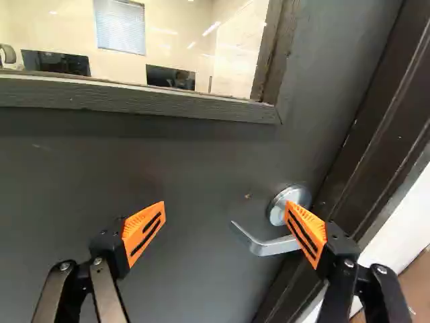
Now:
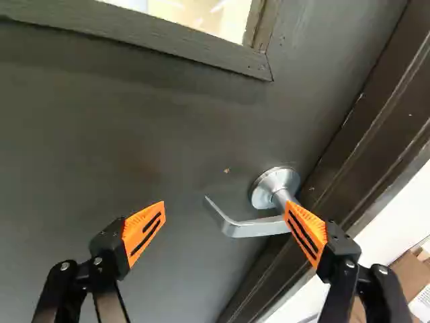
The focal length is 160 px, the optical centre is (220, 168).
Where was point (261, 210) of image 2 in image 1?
[279, 227]
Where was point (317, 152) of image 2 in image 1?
[323, 171]
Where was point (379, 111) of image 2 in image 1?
[373, 135]
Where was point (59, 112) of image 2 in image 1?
[120, 168]
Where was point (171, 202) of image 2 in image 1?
[201, 227]
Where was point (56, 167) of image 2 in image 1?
[114, 209]
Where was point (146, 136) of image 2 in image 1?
[184, 177]
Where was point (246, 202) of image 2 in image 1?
[265, 221]
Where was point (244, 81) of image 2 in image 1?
[258, 126]
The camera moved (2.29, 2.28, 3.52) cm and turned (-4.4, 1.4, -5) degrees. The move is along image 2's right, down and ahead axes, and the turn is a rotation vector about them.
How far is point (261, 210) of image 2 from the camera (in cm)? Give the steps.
In image 1: (279, 227)
Lens distortion: small
With the camera's turn undone = (279, 227) rotated by (4.4, -1.4, 5) degrees = (269, 218)
Shift in x = 269 − 261 = 8 px, too small to triangulate
Depth ≈ 27.9 cm
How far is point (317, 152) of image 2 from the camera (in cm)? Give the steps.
In image 1: (323, 171)
Lens distortion: small
With the camera's turn undone = (323, 171) rotated by (4.4, -1.4, 5) degrees = (317, 167)
Shift in y = 167 − 152 = 15 px
Pixels from centre = 167 − 168 = -1 px
Depth = (focal length × move down − pixels from centre × move ahead) ÷ shift = (160 × 2.28 − (-1) × 3.52) ÷ 15 = (364.8 − (-3.52)) ÷ 15 = 368.32 ÷ 15 = 24.6 cm
